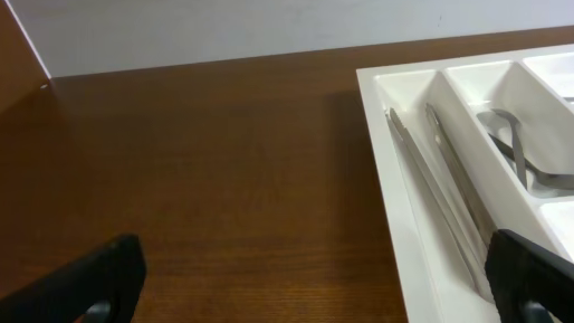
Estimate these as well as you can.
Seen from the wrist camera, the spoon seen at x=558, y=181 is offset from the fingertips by 20.3 cm right.
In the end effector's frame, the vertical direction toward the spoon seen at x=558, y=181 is down.
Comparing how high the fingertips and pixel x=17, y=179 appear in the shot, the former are lower.
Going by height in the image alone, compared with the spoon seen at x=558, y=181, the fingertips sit lower.
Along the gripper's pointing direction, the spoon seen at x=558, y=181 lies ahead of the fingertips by 18.1 cm.
